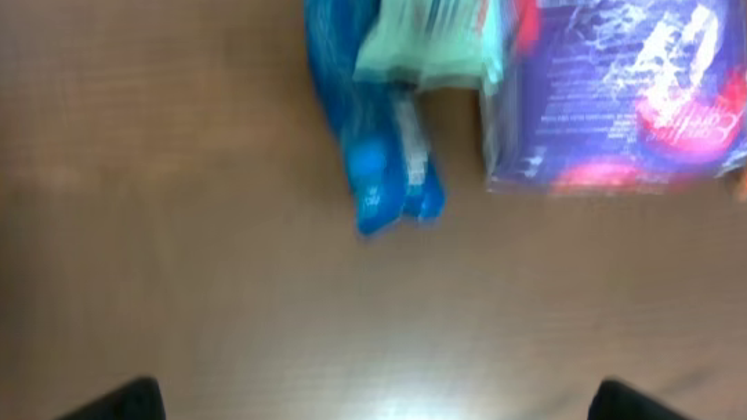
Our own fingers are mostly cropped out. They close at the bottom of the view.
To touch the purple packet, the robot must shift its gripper 12.1 cm right, 3.2 cm up and 15.5 cm forward.
